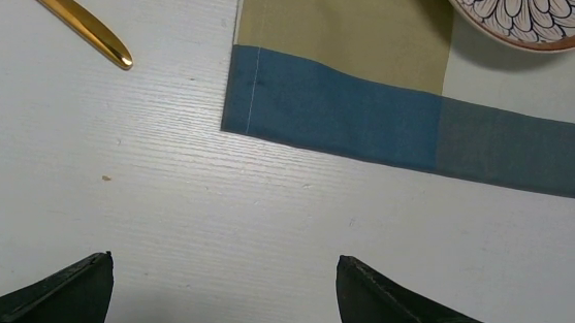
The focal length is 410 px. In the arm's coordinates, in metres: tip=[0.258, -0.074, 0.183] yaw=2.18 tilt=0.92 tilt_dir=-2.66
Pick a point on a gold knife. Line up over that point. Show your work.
Gold knife: at (69, 10)
Where the gripper would land: (194, 244)
Gap right in the picture: about -0.095 m
Gap up in the picture: about 0.175 m
Picture right, in the arm's axes = (cos(yaw), sin(yaw)) = (cos(2.18), sin(2.18)) = (-0.572, 0.820)
Picture up, in the arm's axes = (-sin(yaw), cos(yaw)) = (-0.820, -0.572)
Move = gap right * picture right + gap up * picture up = -0.095 * (-0.572, 0.820) + 0.175 * (-0.820, -0.572) = (-0.089, -0.178) m
New position = tip + move = (0.258, -0.074) + (-0.089, -0.178) = (0.169, -0.252) m
Length of the move = sqrt((-0.089)^2 + (-0.178)^2) = 0.199 m
Lined up before moving (within 0.02 m)? 0.199 >= 0.02, so no
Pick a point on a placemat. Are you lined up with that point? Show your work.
Placemat: at (355, 62)
Where the gripper would land: (194, 244)
Gap right in the picture: about 0.129 m
Gap up in the picture: about 0.148 m
Picture right, in the arm's axes = (cos(yaw), sin(yaw)) = (cos(2.18), sin(2.18)) = (-0.572, 0.820)
Picture up, in the arm's axes = (-sin(yaw), cos(yaw)) = (-0.820, -0.572)
Move = gap right * picture right + gap up * picture up = 0.129 * (-0.572, 0.820) + 0.148 * (-0.820, -0.572) = (-0.195, 0.021) m
New position = tip + move = (0.258, -0.074) + (-0.195, 0.021) = (0.063, -0.053) m
Length of the move = sqrt((-0.195)^2 + 0.021^2) = 0.196 m
Lined up (within 0.02 m)? 0.196 >= 0.02, so no
